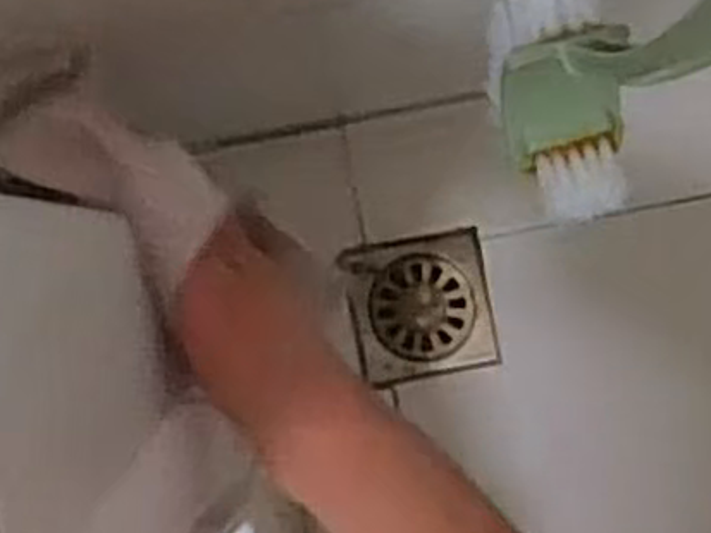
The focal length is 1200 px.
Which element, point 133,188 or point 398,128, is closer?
point 133,188

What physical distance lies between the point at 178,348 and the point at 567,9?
0.189 meters

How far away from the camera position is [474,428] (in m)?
0.891

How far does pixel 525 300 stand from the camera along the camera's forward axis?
34.57 inches

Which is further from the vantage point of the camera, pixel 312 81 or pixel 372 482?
pixel 312 81

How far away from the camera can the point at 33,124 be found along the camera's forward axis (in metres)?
0.418

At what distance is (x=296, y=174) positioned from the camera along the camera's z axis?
88.8 cm

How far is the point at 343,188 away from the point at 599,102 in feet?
1.350

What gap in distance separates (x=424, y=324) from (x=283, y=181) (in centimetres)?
14.9

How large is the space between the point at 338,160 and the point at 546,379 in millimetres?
221

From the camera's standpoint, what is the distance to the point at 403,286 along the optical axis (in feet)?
2.929

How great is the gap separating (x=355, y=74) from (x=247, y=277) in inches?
18.85

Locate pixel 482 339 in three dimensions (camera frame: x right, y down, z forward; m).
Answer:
(0.095, 0.054, 0.889)

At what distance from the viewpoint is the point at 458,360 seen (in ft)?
2.929

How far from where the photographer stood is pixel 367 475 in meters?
0.399

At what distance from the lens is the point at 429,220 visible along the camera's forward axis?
888 mm

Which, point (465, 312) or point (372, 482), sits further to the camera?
point (465, 312)

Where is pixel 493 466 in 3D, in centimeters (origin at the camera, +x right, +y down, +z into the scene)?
(10.2, 14.9, 88.7)

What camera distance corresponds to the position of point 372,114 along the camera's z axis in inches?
34.51

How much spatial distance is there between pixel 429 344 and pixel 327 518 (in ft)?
1.628

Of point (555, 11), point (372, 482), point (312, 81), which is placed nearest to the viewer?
point (372, 482)

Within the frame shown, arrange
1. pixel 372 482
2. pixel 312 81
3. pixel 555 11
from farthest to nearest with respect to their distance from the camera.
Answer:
1. pixel 312 81
2. pixel 555 11
3. pixel 372 482

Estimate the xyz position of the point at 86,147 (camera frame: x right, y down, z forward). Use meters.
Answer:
(-0.091, -0.041, 0.413)
